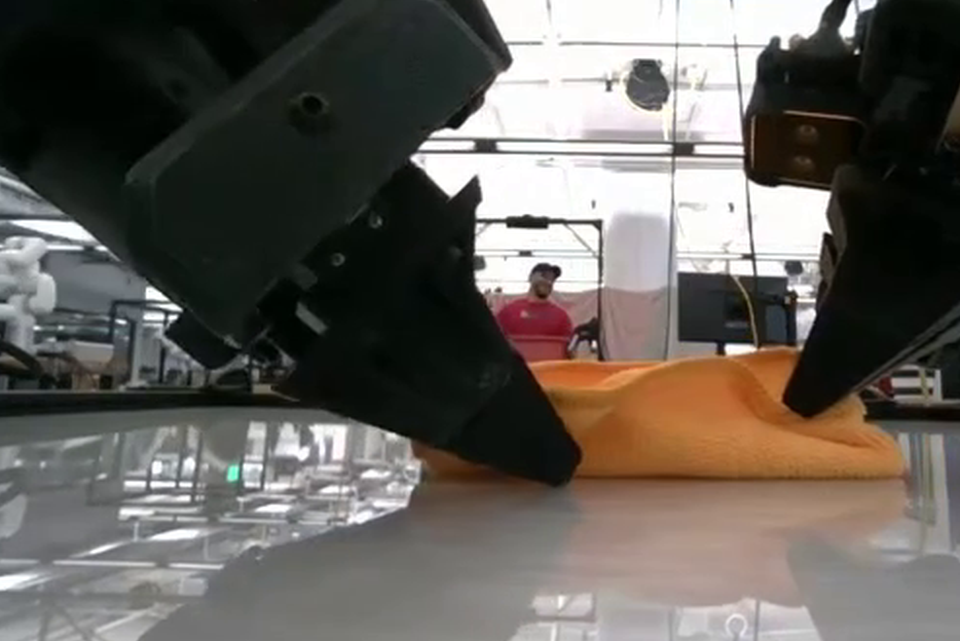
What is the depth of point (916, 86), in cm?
21.8
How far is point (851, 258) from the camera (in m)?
0.209
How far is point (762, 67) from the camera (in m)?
0.239
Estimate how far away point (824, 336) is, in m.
0.208
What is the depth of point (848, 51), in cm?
21.6
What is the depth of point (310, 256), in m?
0.113
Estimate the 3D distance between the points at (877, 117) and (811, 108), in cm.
2.4
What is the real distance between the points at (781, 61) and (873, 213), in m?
0.066
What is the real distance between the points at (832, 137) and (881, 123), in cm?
2.5
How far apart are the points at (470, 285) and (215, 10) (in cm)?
8.1
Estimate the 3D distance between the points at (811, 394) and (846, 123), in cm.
10.3
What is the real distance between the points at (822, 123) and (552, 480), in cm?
17.0
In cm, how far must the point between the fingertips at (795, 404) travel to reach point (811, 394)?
0.7
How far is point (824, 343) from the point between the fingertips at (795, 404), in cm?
2.2
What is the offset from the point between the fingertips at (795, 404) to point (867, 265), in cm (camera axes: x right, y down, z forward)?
2.4, -4.6, -0.1
